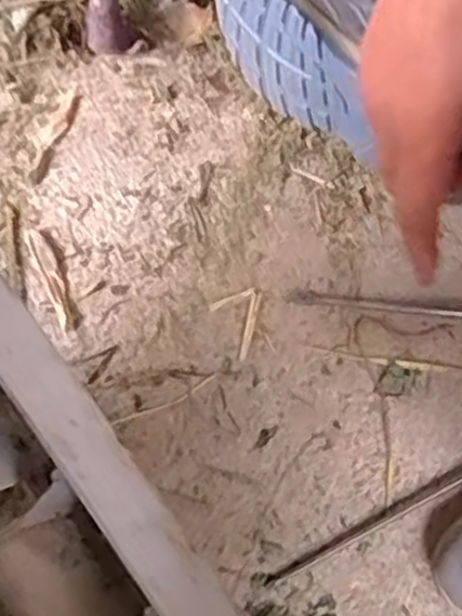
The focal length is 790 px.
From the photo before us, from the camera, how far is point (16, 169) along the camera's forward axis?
73.4cm

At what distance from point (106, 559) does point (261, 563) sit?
0.25m

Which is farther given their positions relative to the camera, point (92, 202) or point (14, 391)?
point (92, 202)

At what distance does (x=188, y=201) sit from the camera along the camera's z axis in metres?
0.71

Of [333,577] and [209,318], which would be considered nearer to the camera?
[333,577]

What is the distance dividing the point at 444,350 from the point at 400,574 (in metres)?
0.19

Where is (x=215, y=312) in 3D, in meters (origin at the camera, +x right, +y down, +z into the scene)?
(-0.011, 0.005, 0.677)

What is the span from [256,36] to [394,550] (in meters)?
0.44

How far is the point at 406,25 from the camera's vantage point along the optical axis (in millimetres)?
336

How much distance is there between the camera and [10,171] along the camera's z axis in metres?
0.73

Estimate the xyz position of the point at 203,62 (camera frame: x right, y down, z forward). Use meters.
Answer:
(-0.021, -0.219, 0.747)

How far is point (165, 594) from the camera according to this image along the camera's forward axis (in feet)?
1.06

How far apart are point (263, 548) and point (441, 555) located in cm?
14.2

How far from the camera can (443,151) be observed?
34.3cm

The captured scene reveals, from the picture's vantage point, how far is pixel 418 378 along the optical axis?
0.64m

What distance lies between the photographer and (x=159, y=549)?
340mm

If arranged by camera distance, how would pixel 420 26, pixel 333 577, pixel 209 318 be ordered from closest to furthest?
pixel 420 26 < pixel 333 577 < pixel 209 318

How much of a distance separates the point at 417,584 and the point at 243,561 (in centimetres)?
14.0

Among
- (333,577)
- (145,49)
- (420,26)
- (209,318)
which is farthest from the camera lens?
(145,49)

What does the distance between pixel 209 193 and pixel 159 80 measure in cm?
11.7

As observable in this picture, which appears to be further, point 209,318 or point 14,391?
point 209,318

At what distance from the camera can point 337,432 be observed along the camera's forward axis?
63.7 cm

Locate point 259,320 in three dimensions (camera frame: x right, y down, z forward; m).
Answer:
(0.025, 0.012, 0.669)
